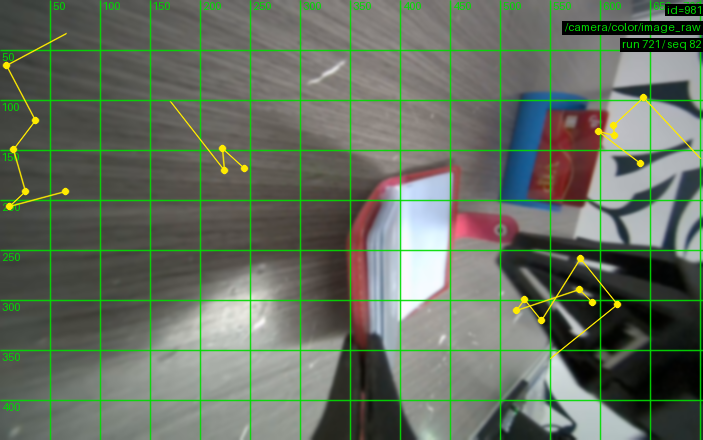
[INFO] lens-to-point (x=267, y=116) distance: 3.9 inches
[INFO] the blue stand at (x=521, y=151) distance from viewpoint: 9.6 inches
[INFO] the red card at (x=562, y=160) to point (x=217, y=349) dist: 12.1 inches
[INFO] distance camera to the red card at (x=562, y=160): 9.3 inches
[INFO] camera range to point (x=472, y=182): 8.5 inches
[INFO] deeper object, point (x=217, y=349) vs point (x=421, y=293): point (x=421, y=293)
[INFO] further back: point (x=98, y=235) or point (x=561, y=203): point (x=561, y=203)
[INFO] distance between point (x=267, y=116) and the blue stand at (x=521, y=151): 9.8 inches
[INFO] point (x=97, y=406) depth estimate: 3.3 inches
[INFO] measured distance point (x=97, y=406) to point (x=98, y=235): 2.2 inches
